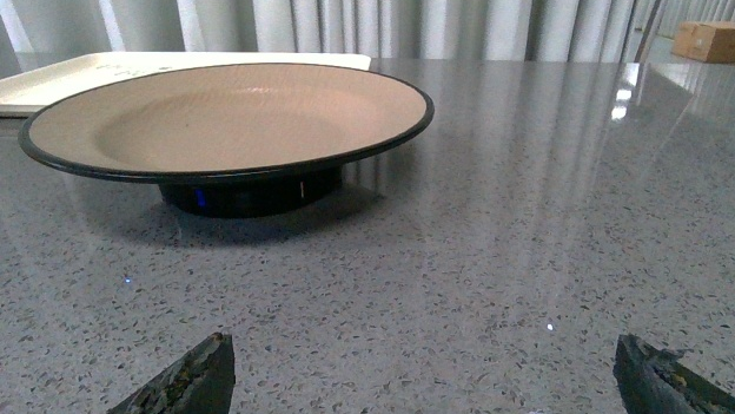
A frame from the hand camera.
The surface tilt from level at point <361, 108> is 32°.
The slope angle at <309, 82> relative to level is 37°.
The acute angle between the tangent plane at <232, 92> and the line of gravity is 47°.
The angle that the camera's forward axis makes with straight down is 63°.
